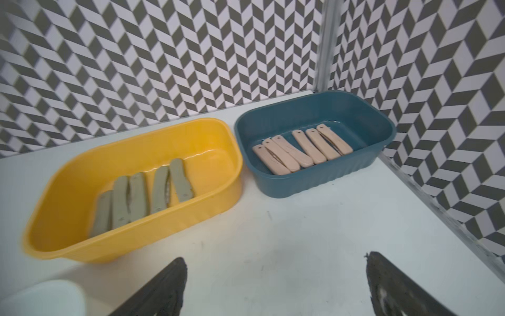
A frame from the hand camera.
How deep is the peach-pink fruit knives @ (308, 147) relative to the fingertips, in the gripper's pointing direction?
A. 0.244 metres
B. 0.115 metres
A
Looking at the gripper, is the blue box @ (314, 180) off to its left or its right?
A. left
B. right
B
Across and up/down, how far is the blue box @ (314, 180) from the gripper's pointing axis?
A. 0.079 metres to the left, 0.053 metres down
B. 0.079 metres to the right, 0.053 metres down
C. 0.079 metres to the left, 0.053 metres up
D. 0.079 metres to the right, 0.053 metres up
B
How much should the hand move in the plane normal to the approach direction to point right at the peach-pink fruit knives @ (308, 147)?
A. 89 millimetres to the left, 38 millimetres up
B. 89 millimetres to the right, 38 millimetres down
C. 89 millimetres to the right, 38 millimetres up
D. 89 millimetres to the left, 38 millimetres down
B
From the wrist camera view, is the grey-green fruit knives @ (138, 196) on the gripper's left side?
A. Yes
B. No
A
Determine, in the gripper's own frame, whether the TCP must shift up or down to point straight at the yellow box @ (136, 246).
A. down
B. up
A
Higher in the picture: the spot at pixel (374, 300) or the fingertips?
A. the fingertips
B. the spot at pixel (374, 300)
A
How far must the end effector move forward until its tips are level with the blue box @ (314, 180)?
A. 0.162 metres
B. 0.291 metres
A
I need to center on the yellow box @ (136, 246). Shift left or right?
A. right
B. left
B
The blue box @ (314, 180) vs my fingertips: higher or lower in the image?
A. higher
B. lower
A
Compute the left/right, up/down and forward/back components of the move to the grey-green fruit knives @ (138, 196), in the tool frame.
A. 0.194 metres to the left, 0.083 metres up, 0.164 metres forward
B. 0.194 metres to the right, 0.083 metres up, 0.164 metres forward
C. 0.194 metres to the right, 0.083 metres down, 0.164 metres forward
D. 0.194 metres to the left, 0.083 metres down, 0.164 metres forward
D
